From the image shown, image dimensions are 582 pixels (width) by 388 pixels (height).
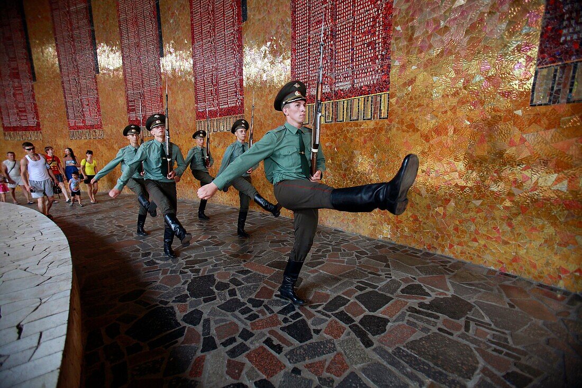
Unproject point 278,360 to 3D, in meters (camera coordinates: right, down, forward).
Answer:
(-0.10, 1.34, 2.15)

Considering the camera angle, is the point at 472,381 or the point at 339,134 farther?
the point at 339,134

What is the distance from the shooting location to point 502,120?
355cm

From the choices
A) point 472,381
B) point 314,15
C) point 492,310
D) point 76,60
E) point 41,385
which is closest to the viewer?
point 41,385

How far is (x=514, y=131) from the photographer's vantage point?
348 centimetres

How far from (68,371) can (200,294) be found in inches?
59.8

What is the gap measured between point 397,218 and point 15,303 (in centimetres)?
497

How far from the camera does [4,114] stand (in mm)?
11734

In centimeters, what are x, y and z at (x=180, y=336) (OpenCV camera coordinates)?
(-101, 130, 244)

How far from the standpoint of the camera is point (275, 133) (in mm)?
2797

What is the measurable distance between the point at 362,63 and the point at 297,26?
2.01 m

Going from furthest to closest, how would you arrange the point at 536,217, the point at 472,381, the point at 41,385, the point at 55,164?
the point at 55,164, the point at 536,217, the point at 472,381, the point at 41,385

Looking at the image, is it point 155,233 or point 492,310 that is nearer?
point 492,310

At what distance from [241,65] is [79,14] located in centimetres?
854

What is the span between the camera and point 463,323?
2.60 m

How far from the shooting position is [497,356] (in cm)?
217

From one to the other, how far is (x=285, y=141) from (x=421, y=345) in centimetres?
229

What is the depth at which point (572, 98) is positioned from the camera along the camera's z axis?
3057mm

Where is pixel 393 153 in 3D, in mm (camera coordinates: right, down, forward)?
(1821, -715, 4738)

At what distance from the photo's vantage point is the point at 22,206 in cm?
652

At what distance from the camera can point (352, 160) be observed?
5.38m

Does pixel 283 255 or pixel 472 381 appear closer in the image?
pixel 472 381

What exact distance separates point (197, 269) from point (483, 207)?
420 centimetres
